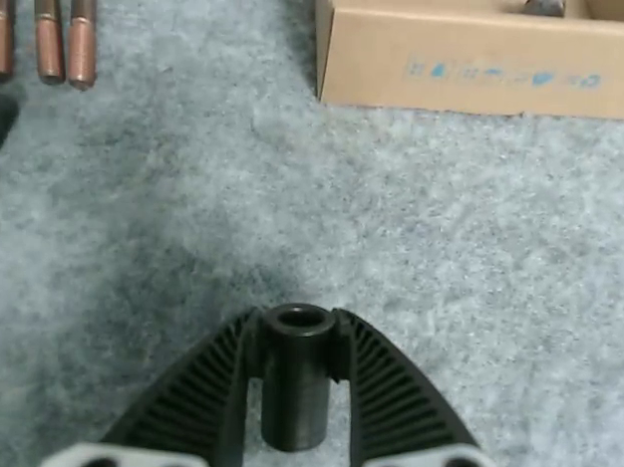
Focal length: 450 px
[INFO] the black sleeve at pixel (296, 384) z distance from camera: 11cm
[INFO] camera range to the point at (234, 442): 9cm
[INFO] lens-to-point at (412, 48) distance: 17cm
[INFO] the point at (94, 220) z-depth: 17cm
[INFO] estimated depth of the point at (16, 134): 18cm
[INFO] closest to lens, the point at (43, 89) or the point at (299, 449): the point at (299, 449)
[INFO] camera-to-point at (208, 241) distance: 17cm
